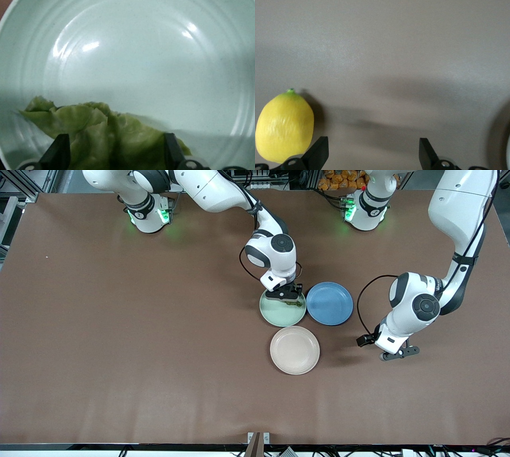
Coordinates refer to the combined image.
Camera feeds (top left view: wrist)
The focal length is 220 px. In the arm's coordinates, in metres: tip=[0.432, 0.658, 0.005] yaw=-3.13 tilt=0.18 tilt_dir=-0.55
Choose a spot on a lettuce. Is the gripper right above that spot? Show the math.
Lettuce: at (110, 145)
Where the gripper would land: (116, 140)
Error right in the picture ≈ 0.000 m
Error up in the picture ≈ 0.004 m
Picture right, in the arm's axes = (cos(yaw), sin(yaw)) = (cos(-3.13), sin(-3.13)) = (-1.000, -0.012)
Picture up, in the arm's axes = (-sin(yaw), cos(yaw)) = (0.012, -1.000)
Move = error right · picture right + error up · picture up = 0.000 · (-1.000, -0.012) + 0.004 · (0.012, -1.000) = (0.000, -0.004) m
Goal = tip + move = (0.432, 0.658) + (0.000, -0.004) = (0.432, 0.654) m
Length of the move = √(0.000² + (-0.004)²) = 0.004 m
Lined up (within 0.02 m)? 0.004 < 0.02, so yes
